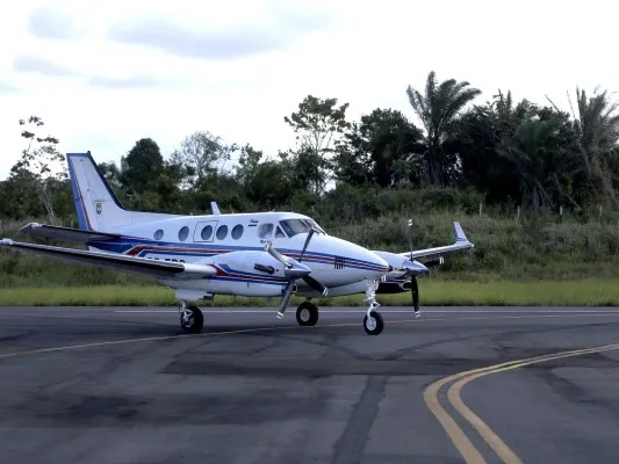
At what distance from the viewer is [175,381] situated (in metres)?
14.4

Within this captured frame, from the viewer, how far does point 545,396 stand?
12.5 metres

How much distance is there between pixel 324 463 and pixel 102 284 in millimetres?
36222

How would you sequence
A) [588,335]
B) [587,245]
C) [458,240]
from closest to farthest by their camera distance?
[588,335]
[458,240]
[587,245]

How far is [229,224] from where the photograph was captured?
2408 cm

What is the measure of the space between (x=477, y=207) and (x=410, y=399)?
4338 centimetres

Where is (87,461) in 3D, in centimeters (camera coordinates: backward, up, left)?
(-868, -195, 189)

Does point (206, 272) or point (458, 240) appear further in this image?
point (458, 240)

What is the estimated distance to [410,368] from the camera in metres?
15.5

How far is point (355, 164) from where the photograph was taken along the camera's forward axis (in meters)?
64.3

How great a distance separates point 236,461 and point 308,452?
69cm

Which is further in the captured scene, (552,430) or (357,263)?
(357,263)

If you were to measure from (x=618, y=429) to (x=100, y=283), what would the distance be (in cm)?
3596

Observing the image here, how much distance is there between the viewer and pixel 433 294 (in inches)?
1367

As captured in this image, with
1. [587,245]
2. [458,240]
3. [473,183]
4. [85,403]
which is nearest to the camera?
[85,403]

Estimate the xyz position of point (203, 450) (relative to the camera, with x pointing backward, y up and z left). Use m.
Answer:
(-9.18, -1.97, 0.95)

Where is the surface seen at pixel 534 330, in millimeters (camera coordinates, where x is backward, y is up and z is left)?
(-22350, -2146, -4926)

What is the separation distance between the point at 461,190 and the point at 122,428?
160 feet

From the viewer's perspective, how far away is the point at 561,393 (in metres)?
12.7

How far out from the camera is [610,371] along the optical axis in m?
15.0

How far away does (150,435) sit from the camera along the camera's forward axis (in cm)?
998

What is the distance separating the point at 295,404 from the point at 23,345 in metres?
9.71

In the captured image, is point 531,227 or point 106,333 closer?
point 106,333
